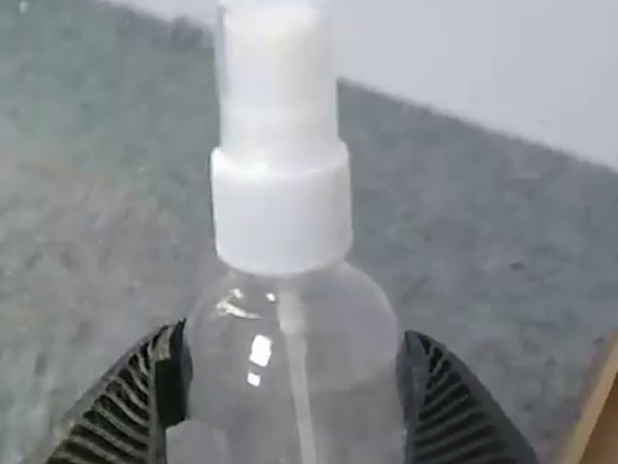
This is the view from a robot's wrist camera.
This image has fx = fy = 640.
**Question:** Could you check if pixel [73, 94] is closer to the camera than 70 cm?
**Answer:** yes

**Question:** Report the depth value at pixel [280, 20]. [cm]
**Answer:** 9.9 cm

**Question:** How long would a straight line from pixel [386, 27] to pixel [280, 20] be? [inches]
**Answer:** 18.3 in

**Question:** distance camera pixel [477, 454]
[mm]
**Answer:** 92 mm

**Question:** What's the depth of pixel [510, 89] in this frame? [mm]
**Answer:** 518 mm

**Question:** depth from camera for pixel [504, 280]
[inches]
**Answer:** 16.3 in

